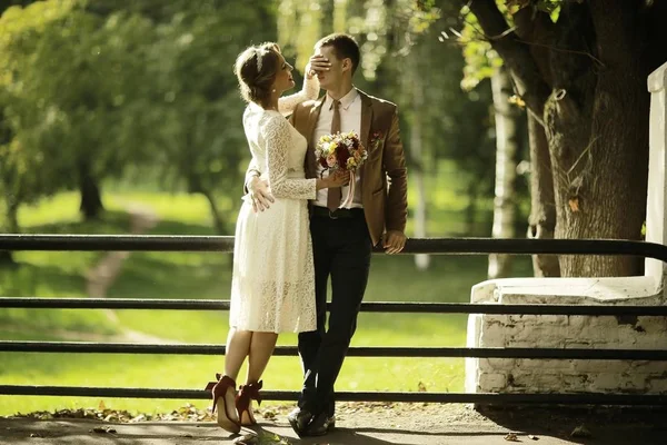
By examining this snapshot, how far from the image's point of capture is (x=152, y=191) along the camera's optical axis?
71483 millimetres

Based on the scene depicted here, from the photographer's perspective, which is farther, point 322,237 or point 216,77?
point 216,77

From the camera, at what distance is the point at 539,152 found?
16282 mm

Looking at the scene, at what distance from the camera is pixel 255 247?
33.7 feet

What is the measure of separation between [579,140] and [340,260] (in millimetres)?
4242

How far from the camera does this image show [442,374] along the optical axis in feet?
51.5

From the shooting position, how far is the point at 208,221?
2414 inches

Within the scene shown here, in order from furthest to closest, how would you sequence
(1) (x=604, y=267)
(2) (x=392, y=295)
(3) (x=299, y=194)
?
(2) (x=392, y=295), (1) (x=604, y=267), (3) (x=299, y=194)

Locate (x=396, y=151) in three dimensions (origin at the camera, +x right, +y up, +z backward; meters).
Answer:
(0.33, 0.37, -10.57)

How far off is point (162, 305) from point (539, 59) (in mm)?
4903

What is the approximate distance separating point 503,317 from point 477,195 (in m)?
44.3

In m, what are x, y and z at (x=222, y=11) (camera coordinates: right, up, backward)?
(-2.69, 5.12, -48.56)

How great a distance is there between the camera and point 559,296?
11609 mm

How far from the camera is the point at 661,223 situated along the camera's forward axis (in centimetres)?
1135

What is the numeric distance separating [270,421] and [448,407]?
140 centimetres

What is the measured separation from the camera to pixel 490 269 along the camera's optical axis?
28.2m

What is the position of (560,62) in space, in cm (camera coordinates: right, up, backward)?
(164, 115, -1438)

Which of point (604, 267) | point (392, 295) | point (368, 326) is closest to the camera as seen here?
point (604, 267)

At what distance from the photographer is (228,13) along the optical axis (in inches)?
1899

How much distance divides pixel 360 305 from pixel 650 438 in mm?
1735

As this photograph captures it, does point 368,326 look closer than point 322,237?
No

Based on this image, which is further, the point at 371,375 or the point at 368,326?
the point at 368,326

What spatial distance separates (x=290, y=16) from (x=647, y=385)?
15282mm
